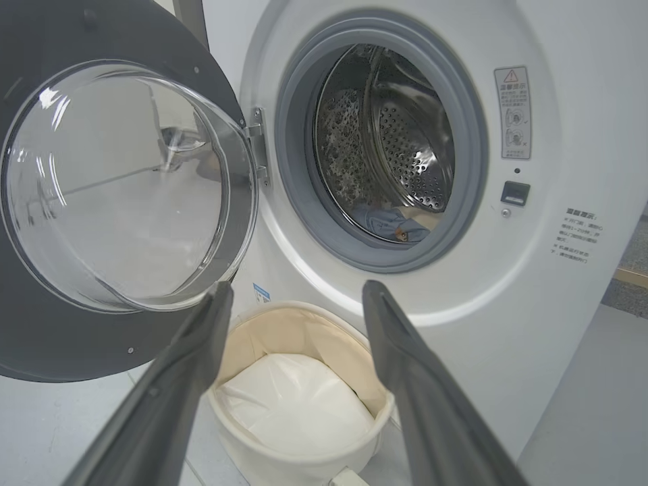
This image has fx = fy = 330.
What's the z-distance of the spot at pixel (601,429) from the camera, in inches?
About 24.0 in.

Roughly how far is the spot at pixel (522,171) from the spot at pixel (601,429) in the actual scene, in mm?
About 579 mm.

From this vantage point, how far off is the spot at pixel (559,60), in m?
About 0.265 m.

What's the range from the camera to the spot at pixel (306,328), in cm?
About 64.0 cm.

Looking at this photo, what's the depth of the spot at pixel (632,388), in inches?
About 26.7 in.

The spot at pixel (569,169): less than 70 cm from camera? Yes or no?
Yes.

